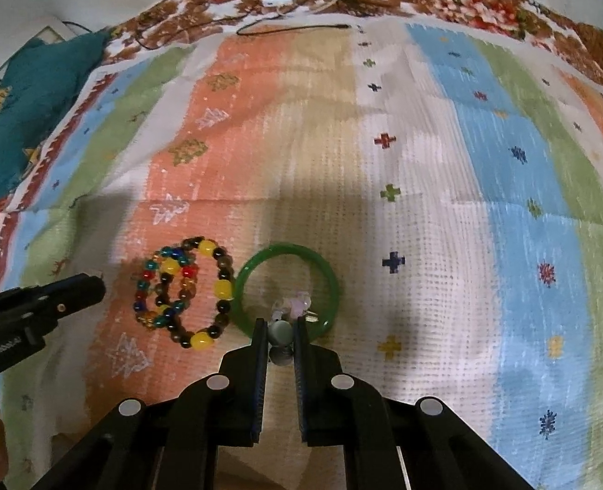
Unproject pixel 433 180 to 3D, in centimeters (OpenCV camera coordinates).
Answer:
(10.8, -5.4, 21.2)

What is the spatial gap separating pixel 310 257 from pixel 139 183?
19.9 centimetres

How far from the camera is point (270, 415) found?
156mm

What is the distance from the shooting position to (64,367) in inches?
6.94

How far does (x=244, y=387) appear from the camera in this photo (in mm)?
77

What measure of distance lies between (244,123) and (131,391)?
0.890 feet

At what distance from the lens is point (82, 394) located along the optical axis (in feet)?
0.537

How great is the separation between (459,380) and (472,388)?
12 millimetres

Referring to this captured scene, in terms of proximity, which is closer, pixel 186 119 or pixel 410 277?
pixel 410 277

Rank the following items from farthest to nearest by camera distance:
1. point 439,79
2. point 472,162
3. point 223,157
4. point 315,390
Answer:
point 439,79 > point 223,157 > point 472,162 > point 315,390

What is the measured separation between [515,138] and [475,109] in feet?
0.179

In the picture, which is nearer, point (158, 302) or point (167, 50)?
point (158, 302)

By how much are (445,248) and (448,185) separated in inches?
2.30

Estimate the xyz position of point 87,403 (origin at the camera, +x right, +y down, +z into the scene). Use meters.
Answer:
(-0.177, 0.131, 0.160)

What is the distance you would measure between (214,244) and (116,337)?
115 mm

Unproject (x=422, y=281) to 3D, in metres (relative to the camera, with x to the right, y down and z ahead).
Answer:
(0.082, 0.023, 0.179)

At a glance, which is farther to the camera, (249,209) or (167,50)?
(167,50)

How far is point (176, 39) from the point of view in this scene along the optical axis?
1.568 ft

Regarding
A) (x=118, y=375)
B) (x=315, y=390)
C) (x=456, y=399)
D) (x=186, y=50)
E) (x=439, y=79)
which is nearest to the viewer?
(x=315, y=390)

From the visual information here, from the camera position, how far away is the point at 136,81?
0.409 meters

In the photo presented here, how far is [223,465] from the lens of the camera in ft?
0.463

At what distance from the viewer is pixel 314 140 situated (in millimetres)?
252

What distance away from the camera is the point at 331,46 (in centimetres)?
34.7
